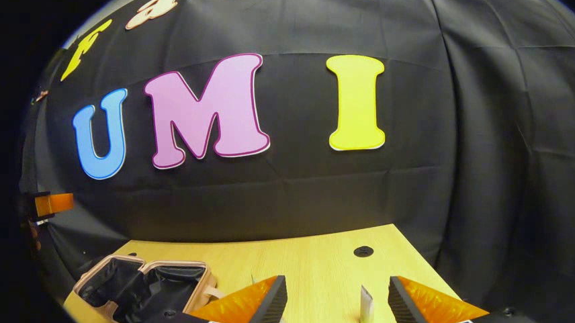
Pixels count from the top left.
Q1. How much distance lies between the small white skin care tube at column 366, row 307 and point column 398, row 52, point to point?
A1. ~73.4 cm

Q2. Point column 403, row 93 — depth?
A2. ~54.1 cm

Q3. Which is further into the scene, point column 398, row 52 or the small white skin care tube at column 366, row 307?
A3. Point column 398, row 52

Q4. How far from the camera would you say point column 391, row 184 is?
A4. ~59.7 cm

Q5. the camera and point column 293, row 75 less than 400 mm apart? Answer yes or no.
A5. No

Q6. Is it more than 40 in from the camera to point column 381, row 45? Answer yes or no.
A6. No

